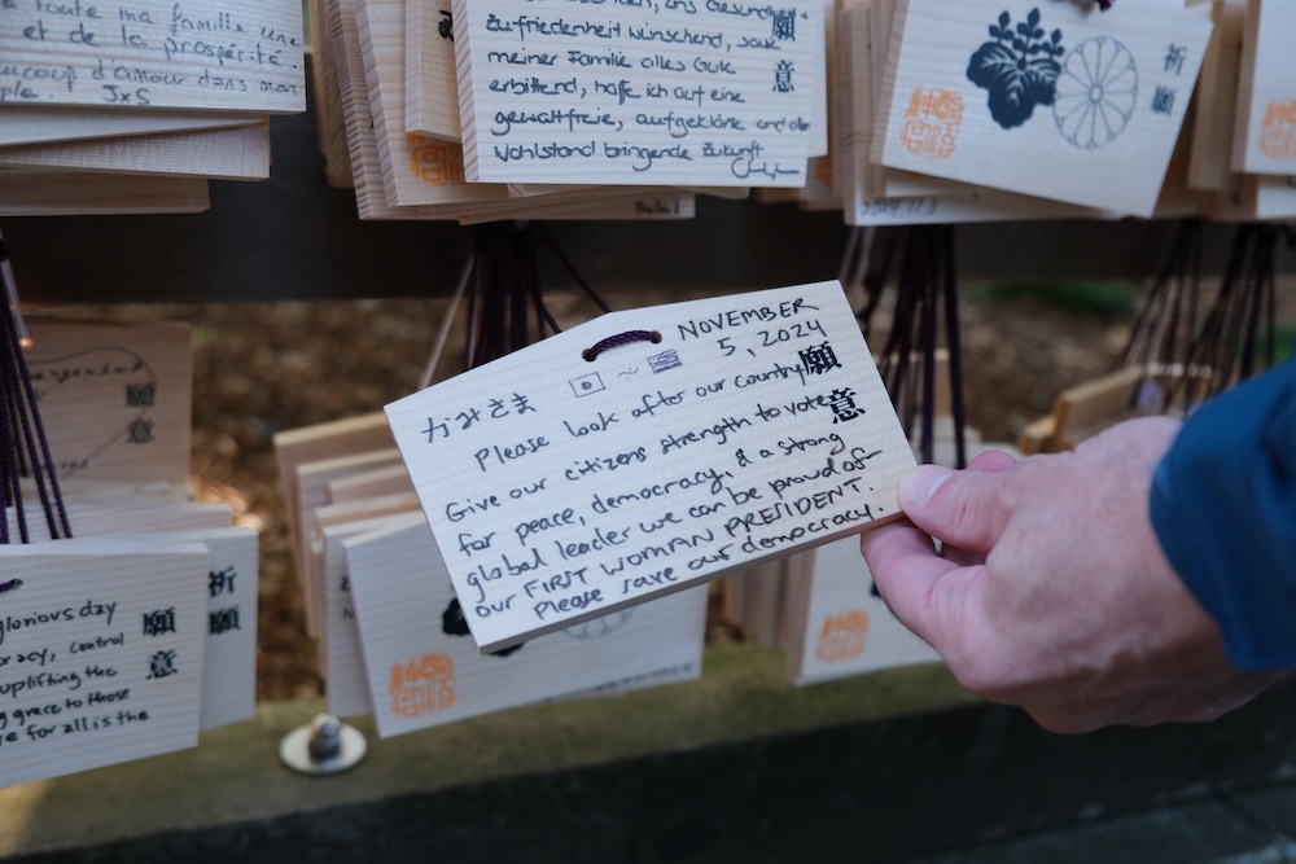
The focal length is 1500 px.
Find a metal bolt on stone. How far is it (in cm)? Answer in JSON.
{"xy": [323, 746], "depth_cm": 63.3}
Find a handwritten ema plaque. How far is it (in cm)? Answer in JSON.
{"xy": [651, 456], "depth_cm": 43.7}
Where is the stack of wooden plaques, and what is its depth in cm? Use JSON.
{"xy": [423, 612], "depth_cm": 52.4}
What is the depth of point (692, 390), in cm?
44.5
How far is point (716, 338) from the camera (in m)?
0.452
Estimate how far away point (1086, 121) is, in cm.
50.0
